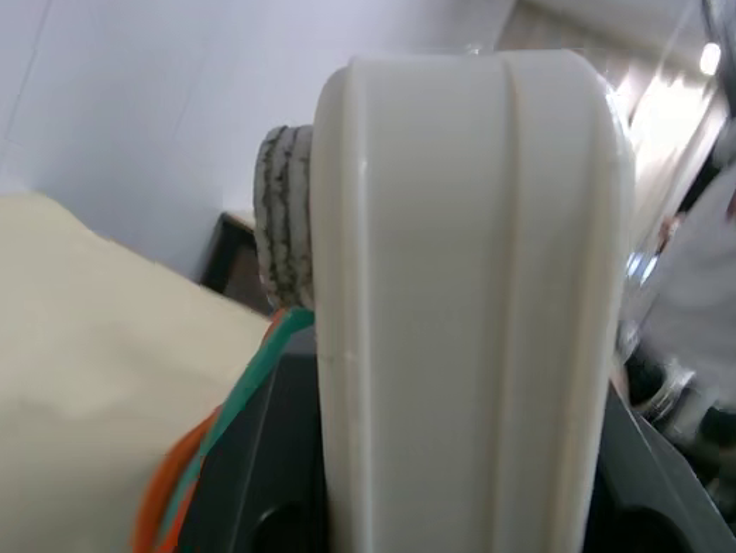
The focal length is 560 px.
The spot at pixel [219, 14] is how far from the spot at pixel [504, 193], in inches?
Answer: Roughly 40.8 in.
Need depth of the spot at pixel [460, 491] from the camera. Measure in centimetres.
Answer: It's roughly 5.8 cm from the lens.
